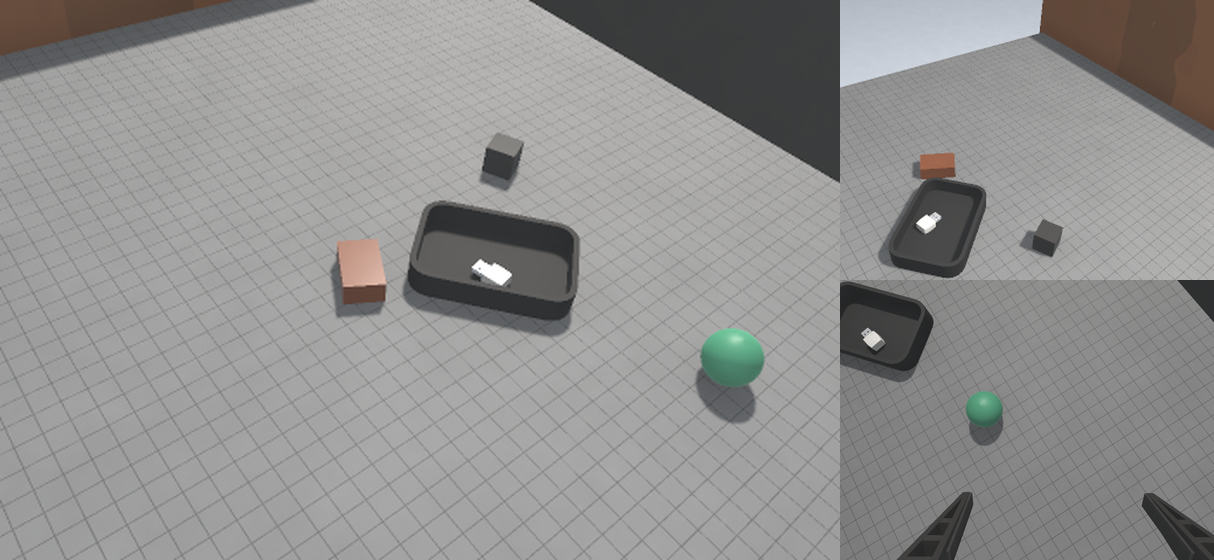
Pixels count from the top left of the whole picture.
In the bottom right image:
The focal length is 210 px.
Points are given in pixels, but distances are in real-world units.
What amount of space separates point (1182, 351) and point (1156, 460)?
146 millimetres

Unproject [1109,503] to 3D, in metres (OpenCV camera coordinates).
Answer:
(0.097, 0.099, 0.247)

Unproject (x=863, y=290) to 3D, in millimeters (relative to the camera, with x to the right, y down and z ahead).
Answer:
(-220, -175, 283)

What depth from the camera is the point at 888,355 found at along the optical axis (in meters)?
0.285

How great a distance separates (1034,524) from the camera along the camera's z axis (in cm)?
24.7

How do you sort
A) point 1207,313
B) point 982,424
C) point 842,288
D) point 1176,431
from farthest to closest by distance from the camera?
point 1207,313 > point 842,288 > point 1176,431 > point 982,424

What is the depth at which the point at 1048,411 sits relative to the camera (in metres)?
0.267

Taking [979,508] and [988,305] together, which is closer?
[979,508]

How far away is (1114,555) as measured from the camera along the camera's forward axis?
0.782ft

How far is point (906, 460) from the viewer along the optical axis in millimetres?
264

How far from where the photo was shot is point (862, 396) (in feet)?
0.918

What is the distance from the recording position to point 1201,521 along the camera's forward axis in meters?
0.241

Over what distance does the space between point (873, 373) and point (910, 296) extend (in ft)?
0.405

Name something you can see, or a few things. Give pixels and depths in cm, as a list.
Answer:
- USB stick (873, 339): 27.8 cm
- tray (886, 322): 29.3 cm
- ball (984, 409): 22.8 cm

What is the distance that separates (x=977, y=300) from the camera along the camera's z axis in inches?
11.67

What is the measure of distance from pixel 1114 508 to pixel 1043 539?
0.297ft

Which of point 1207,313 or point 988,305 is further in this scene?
point 1207,313

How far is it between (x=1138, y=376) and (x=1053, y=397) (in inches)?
4.43
